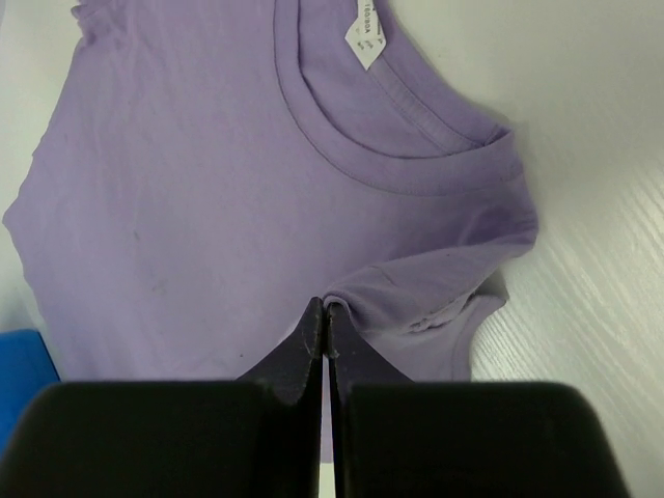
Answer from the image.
Q: Estimate the camera's range to the white label at (365, 36). Tell me briefly.
A: Depth: 24.1 cm.
Q: Let me check the distance from the point at (268, 137) to the white label at (365, 36). Tell me briefly.
A: Around 9.9 cm, point to point.
Q: What's the depth to the point at (266, 316)? Tell me briefly.
A: It's about 33.6 cm away.
Q: Can you tell me which is farther away, the point at (244, 349) or the point at (268, 137)? Tell me briefly.
A: The point at (244, 349).
Q: So how far away from us is the point at (20, 303) in this picture? Tell me briefly.
A: The depth is 66.6 cm.
Q: How far is the point at (546, 130) away from the point at (281, 330)? Tell me briefly.
A: About 23.1 cm.
Q: Which of the two, the point at (281, 330) or the point at (546, 130), is further from the camera? Tell me briefly.
A: The point at (281, 330) is deeper.
